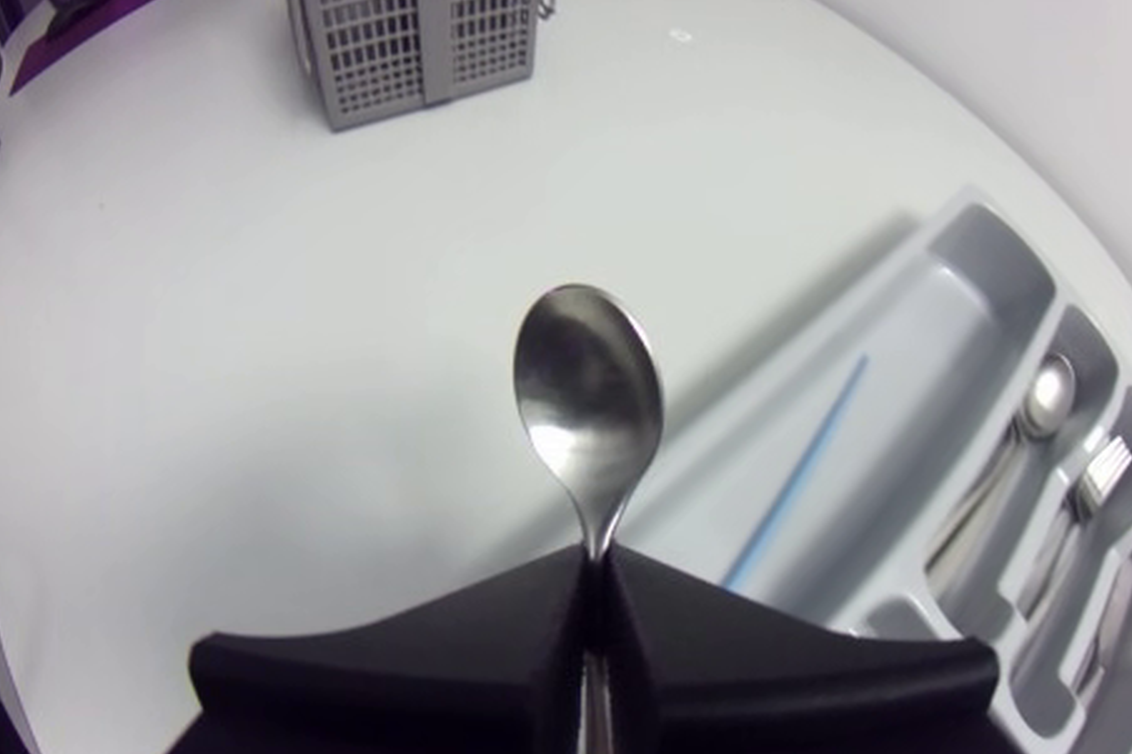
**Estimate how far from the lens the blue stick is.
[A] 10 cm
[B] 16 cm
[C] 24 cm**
C

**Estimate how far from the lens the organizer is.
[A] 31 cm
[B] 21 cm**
A

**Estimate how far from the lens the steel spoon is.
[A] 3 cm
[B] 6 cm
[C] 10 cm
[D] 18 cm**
C

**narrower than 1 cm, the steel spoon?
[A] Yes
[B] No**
B

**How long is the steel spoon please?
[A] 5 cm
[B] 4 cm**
B

